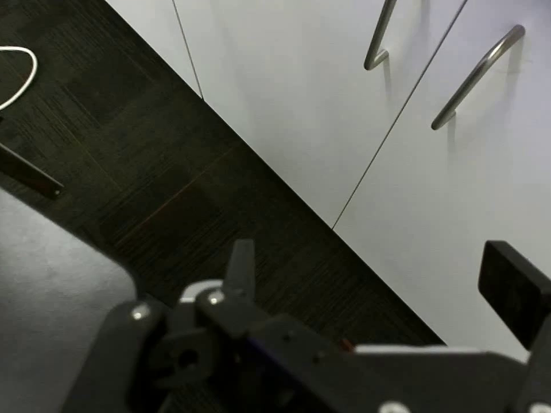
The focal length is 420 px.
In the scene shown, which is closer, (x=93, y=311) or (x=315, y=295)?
(x=93, y=311)

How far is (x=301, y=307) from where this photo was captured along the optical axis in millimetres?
1091

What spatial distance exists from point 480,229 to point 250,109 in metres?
0.459

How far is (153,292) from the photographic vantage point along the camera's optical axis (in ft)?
3.536

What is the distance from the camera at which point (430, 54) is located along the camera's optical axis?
34.5 cm

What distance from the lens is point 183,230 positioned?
1123 mm

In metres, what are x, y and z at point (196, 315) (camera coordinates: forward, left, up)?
(0.113, 0.021, -0.029)

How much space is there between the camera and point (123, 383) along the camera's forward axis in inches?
3.34

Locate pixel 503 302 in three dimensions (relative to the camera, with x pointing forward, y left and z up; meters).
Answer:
(0.140, -0.077, -0.033)

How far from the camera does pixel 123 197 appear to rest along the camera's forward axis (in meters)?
1.140

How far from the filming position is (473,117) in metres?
0.355

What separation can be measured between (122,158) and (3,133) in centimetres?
33.5

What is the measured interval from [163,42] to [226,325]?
902 mm

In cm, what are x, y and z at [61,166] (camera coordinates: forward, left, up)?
(115.8, 57.8, 10.8)

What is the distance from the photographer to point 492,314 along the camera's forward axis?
2.102 feet

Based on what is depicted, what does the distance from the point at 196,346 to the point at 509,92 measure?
30.1cm

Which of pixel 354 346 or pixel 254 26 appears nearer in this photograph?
pixel 254 26

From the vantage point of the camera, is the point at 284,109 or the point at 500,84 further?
the point at 284,109

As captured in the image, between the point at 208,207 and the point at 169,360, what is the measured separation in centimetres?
104.2

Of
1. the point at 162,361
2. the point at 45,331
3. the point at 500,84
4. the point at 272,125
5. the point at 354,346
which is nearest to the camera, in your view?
the point at 162,361

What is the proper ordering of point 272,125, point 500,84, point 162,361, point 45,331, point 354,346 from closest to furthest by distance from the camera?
point 162,361
point 45,331
point 500,84
point 272,125
point 354,346

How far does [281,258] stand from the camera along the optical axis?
1.118 metres

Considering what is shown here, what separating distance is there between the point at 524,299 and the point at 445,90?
0.892 ft
